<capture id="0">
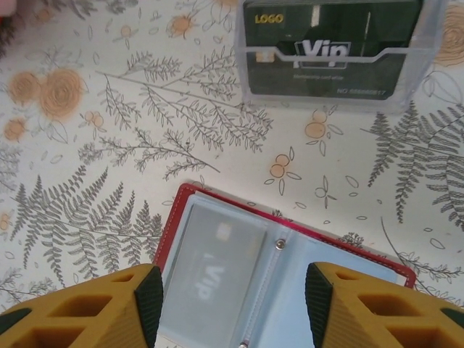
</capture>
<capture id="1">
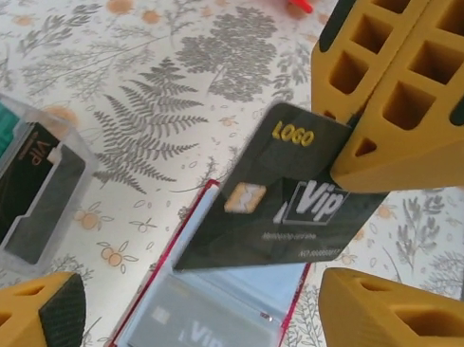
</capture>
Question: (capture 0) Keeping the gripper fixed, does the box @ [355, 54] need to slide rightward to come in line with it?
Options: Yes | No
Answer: No

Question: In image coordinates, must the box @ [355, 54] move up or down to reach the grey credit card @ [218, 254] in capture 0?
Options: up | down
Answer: down

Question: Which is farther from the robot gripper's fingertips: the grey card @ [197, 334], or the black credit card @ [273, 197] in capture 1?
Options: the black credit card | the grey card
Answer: the grey card

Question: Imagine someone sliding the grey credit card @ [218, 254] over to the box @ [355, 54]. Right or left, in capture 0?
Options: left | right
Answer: right

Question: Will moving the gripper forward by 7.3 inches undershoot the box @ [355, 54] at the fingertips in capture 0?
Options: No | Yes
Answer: No

